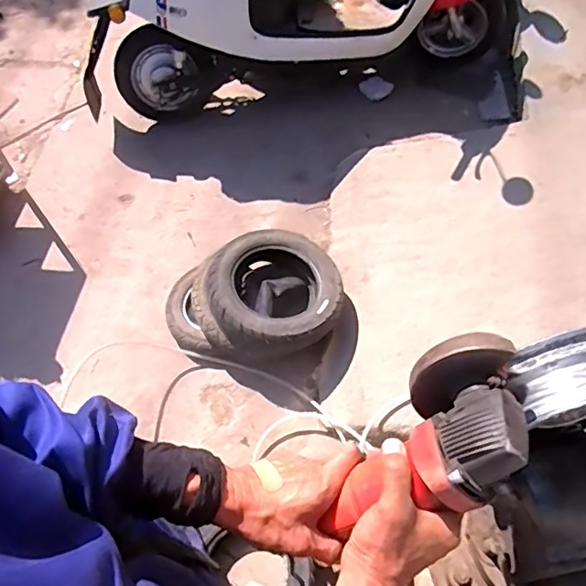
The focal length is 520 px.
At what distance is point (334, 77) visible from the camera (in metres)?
2.008

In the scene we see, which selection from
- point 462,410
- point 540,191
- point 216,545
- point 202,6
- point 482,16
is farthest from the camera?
point 482,16

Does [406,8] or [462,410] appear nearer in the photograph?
[462,410]

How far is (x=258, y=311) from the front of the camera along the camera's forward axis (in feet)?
4.807

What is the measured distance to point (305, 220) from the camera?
1.805m

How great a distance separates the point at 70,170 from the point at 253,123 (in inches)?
28.74

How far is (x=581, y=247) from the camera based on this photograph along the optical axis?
141.0 cm

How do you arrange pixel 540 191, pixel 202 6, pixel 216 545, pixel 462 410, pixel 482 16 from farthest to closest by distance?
pixel 482 16
pixel 202 6
pixel 540 191
pixel 216 545
pixel 462 410

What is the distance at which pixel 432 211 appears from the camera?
5.391 ft

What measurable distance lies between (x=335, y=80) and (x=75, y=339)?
1.354 m

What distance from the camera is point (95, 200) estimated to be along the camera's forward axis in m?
1.905

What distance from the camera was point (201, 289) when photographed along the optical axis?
149.8 centimetres

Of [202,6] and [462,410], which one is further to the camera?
[202,6]

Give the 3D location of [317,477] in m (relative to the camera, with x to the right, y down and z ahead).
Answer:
(0.022, 0.170, 0.483)

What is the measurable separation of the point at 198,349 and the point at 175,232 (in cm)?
50.2

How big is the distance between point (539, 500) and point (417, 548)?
189 mm

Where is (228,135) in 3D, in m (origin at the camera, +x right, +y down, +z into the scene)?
(-0.250, -0.607, 2.006)

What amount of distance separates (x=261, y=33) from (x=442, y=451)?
1.704 meters

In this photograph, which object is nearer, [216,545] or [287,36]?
[216,545]

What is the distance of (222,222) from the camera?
72.29 inches

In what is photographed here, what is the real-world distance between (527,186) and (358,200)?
512mm

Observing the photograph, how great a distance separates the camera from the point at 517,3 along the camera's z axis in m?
2.001

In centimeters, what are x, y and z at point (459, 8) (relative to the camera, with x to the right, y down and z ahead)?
(60.6, -103.9, 192.6)
